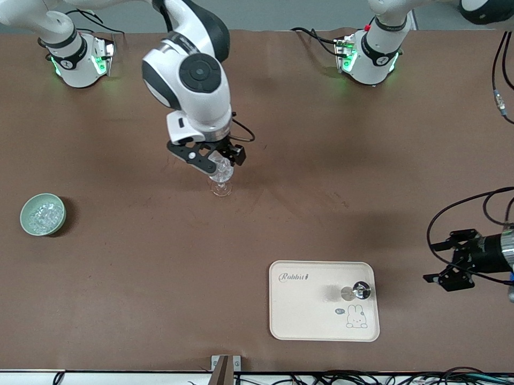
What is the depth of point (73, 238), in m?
1.101
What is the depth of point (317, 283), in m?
1.028
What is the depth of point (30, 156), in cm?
120.4
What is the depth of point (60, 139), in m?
1.228
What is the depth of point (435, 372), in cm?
94.3
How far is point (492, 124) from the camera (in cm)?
121.6
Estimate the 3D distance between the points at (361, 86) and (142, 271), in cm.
98.8
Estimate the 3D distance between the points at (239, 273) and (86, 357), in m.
0.482
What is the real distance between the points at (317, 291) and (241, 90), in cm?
72.4
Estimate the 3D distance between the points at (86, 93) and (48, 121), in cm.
16.6
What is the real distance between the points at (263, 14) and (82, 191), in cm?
194.5
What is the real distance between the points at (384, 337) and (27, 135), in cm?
130.7
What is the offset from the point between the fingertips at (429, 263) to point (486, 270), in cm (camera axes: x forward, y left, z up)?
-12.8, -3.8, 1.2
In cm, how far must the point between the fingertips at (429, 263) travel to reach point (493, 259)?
15.8
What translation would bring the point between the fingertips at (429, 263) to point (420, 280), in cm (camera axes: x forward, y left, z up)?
20.0, -8.9, -9.2
